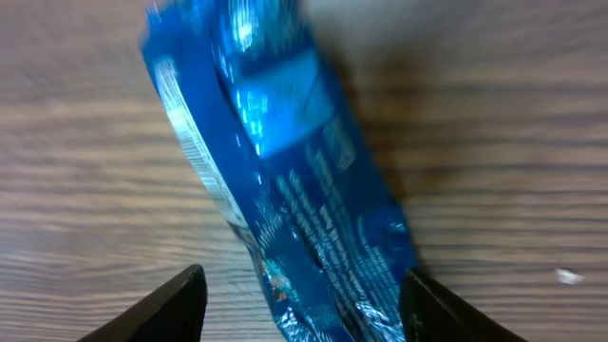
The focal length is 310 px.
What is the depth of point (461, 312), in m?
0.065
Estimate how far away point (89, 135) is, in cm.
11.7
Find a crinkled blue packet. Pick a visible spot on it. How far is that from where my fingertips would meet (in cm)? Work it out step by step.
Where the fingertips would meet: at (300, 282), depth: about 9.5 cm
Crinkled blue packet: at (245, 82), depth: about 8.1 cm
Ahead = object depth - fingertip depth = 8.1 - 9.5 = -1.4 cm
Right of the fingertips: about -1.4 cm
Down from the fingertips: about -5.8 cm
Total distance = sqrt(ahead^2 + right^2 + down^2) = sqrt((-1.4)^2 + (-1.4)^2 + (-5.8)^2) = 6.1 cm
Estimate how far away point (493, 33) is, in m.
0.091
